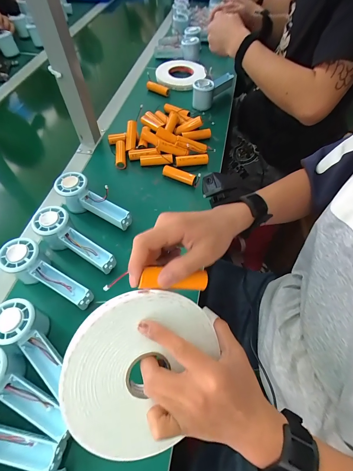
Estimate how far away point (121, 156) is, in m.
0.54
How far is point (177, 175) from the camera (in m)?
0.52
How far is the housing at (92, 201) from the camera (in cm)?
45.7
